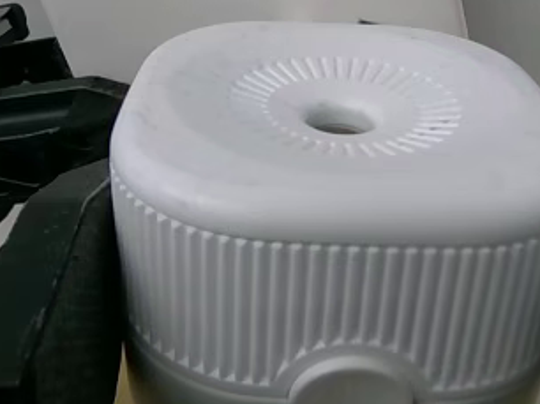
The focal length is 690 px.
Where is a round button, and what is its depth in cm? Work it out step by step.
Location: (350, 399)
Edges: (290, 402), (413, 402)
Span in the image = 413 − 290 = 123 px
Actual span ≈ 1.3 cm
Depth = focal length × actual span / span in the image = 690 × 1.3 / 123 = 7.3 cm
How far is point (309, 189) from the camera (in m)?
0.067
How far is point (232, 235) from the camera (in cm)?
6.6
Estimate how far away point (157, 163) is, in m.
0.070
